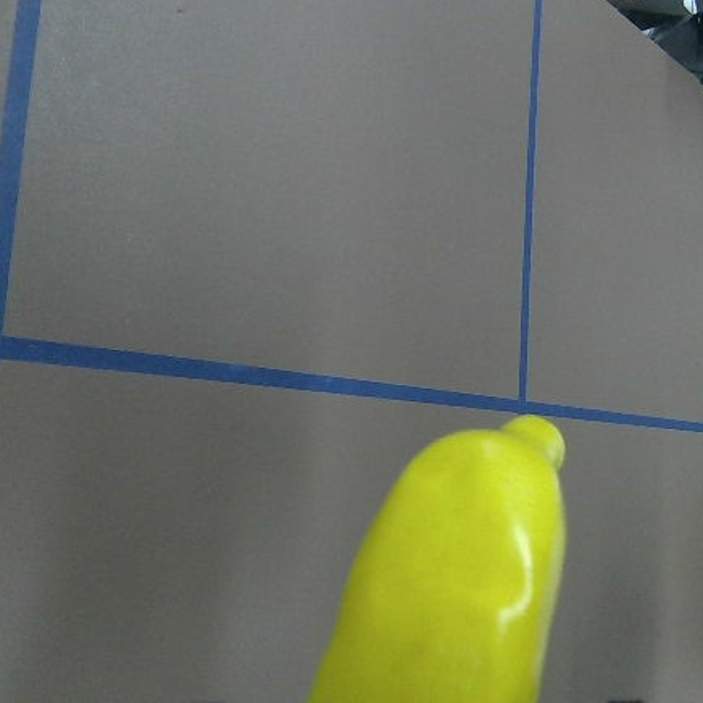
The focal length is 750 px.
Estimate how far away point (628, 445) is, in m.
0.70
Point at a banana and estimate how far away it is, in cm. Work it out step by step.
Location: (453, 581)
Edges: (360, 547), (556, 585)
Apparent span = √((556 − 360)² + (585 − 547)²) = 200 px
True span ≈ 3.7 cm
Depth = focal length × true span / apparent span = 750 × 3.7 / 200 = 13.9 cm
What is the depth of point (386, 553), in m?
0.14
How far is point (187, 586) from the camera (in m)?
0.38
